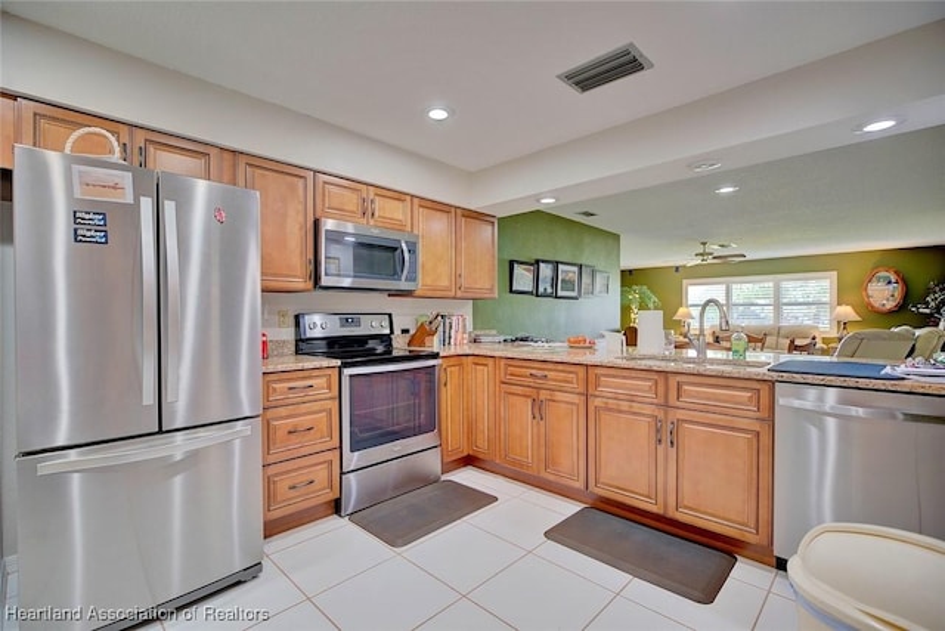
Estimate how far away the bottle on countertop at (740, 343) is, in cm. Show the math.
Edges: (740, 330), (740, 359)
Physical size ≈ 17.3 cm
Apparent size = 359 - 330 = 29 px
Focal length ≈ 430 px
Distance = focal length * physical size / apparent size = 430 * 17.3 / 29 = 256.5 cm
